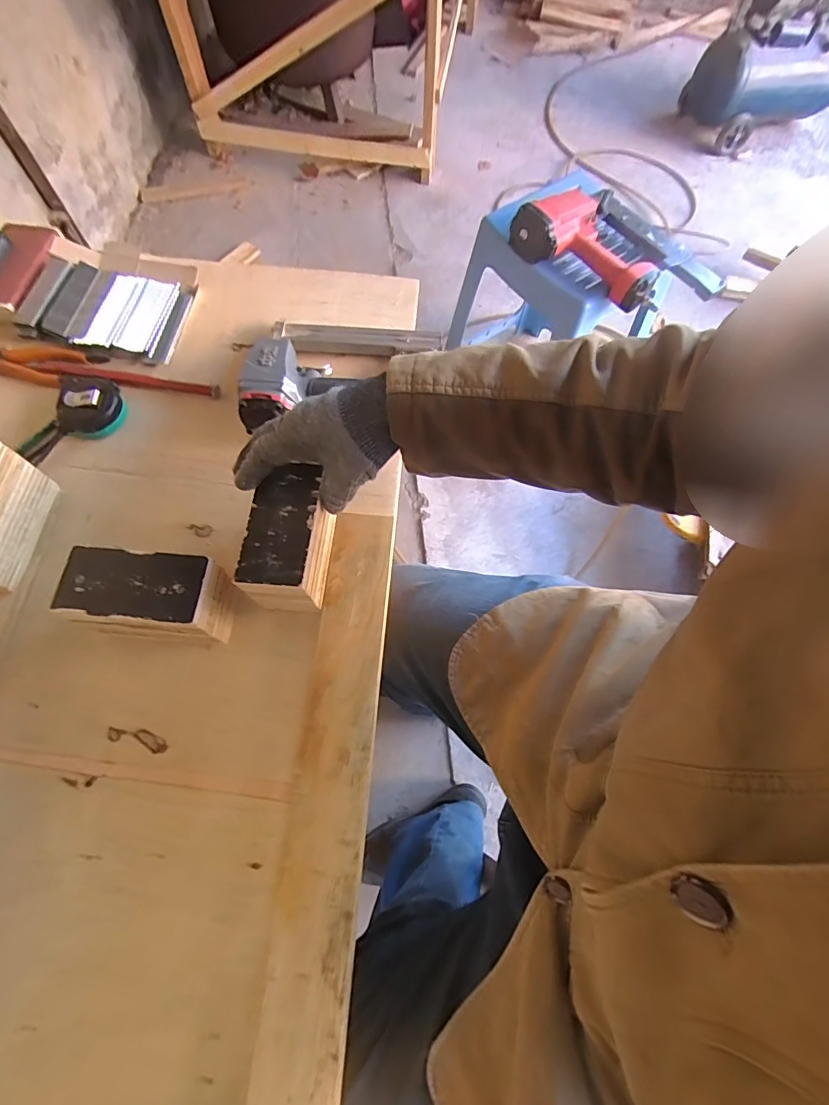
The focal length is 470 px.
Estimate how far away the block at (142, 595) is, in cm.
42.6
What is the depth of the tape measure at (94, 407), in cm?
53.2
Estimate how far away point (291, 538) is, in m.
0.41
